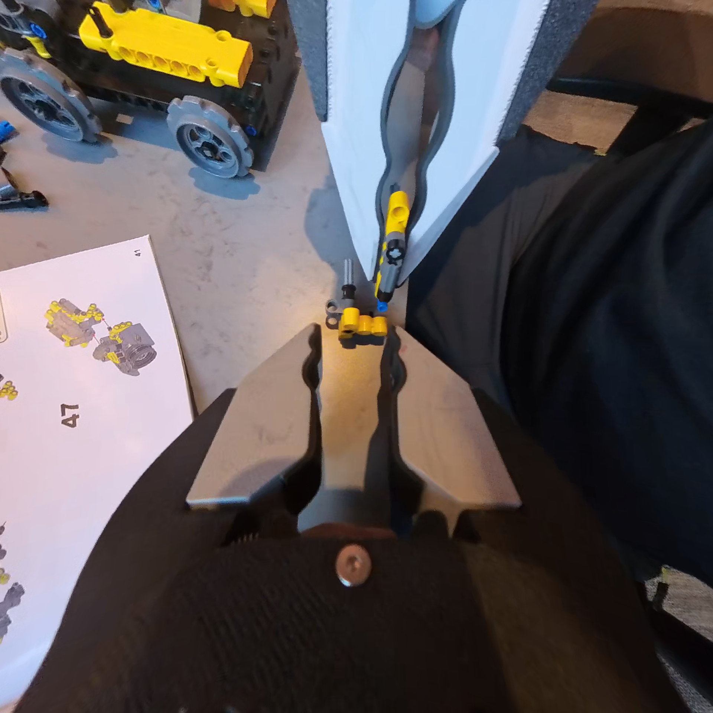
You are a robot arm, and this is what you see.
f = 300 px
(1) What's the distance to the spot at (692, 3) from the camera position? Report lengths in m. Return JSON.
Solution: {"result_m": 1.267}
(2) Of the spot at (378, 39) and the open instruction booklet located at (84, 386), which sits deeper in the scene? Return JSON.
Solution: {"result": "open instruction booklet located at (84, 386)"}
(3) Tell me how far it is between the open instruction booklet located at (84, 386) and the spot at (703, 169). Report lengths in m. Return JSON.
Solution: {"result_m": 0.333}
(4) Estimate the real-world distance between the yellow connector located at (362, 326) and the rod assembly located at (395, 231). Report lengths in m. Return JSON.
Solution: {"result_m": 0.045}
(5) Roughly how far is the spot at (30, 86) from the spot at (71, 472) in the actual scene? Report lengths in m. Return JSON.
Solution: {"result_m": 0.177}
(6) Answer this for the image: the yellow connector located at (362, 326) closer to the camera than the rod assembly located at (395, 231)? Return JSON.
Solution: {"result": false}
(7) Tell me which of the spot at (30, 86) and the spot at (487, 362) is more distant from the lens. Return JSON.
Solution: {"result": "spot at (487, 362)"}
